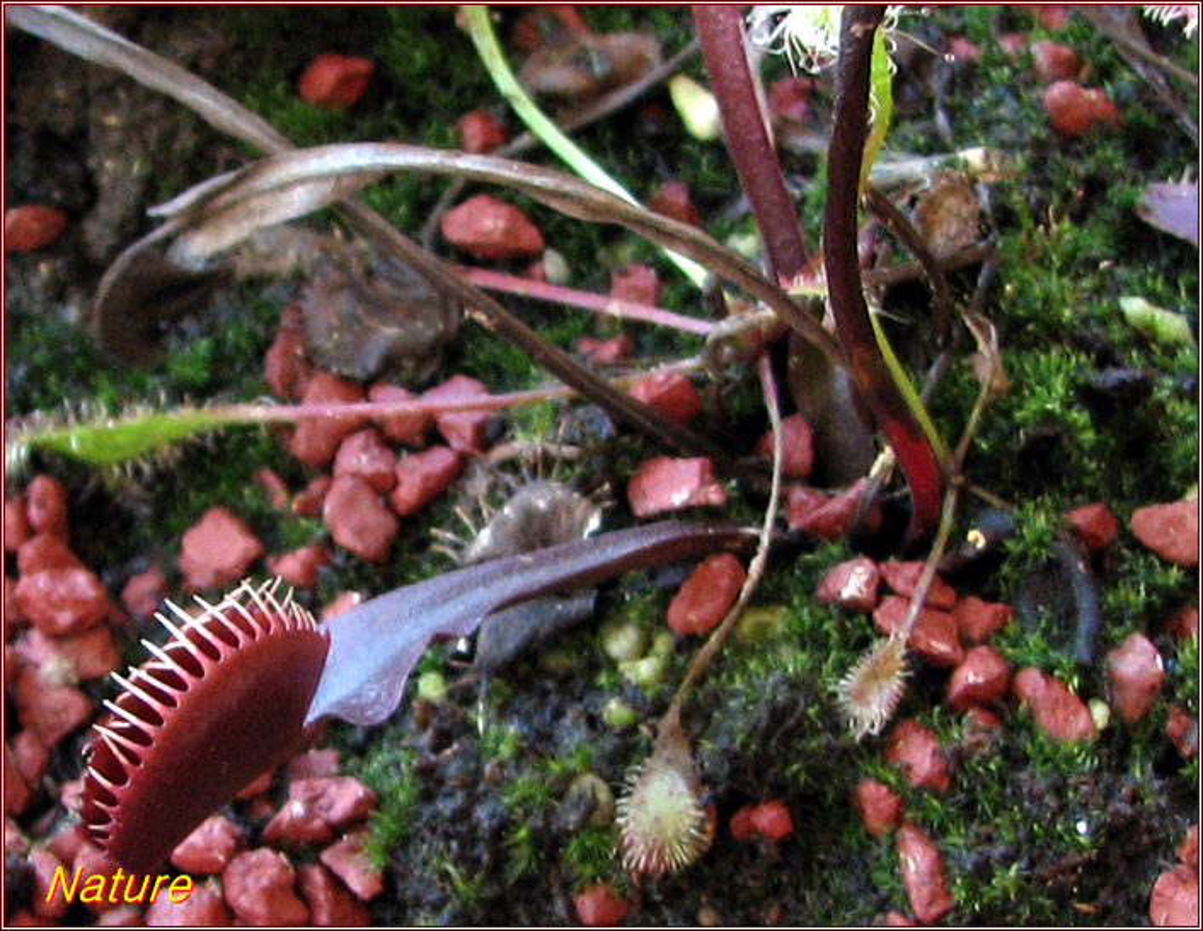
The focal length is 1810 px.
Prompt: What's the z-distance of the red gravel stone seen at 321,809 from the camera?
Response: Approx. 0.146m.

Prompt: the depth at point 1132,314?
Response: Approx. 0.157m.

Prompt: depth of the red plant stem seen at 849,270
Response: Approx. 0.132m.

